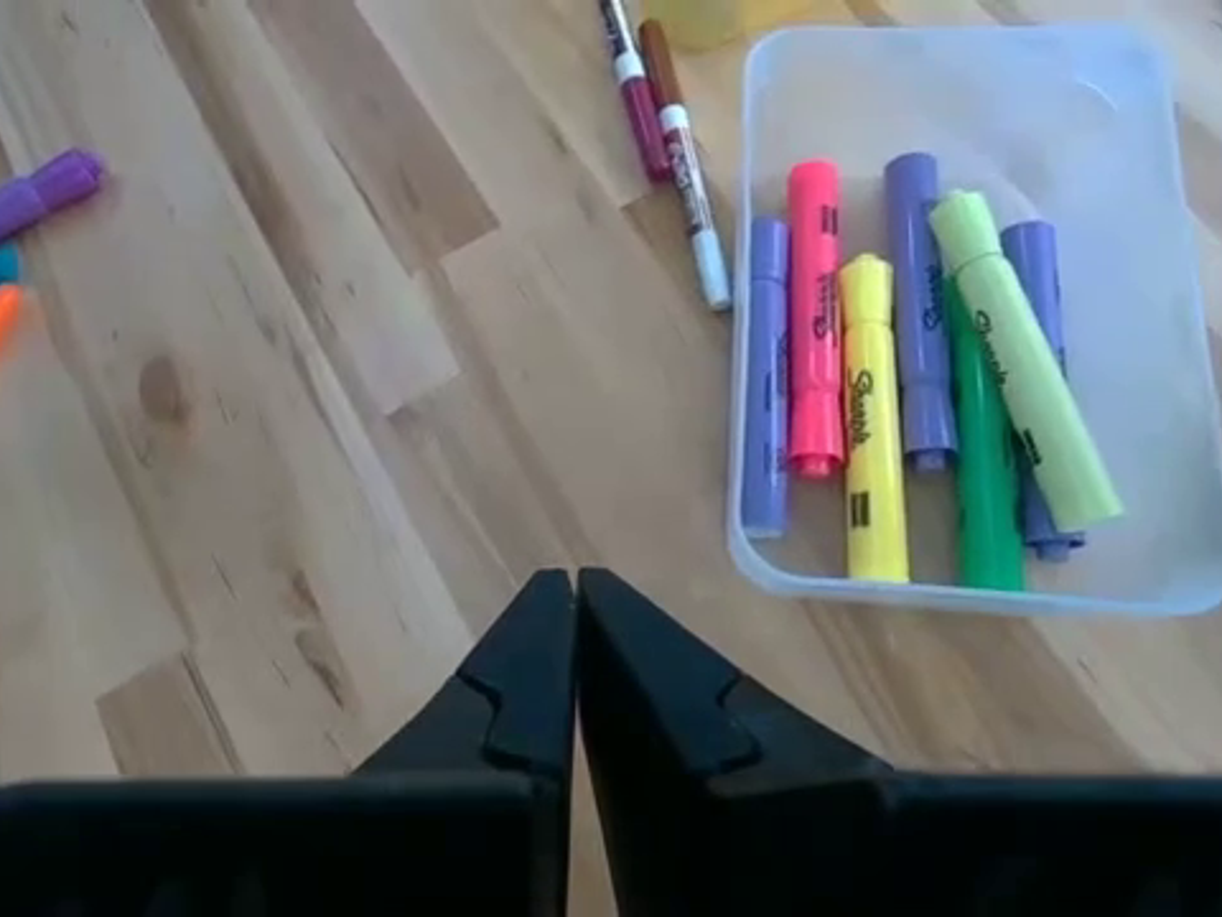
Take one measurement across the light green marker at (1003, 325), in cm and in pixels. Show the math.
Real size ≈ 11.7 cm
Edges: (946, 198), (1092, 523)
Size in pixels = sqrt((1092 - 946)^2 + (523 - 198)^2) = 356 px
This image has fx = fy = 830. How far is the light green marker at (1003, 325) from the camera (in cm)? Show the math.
Distance = focal length * real size / size in pixels = 830 * 11.7 / 356 = 27.3 cm
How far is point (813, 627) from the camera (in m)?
0.274
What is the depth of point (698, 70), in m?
0.347
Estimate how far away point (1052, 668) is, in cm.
26.1
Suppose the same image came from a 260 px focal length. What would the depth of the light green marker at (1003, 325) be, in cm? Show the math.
Distance = focal length * real size / size in pixels = 260 * 11.7 / 356 = 8.5 cm
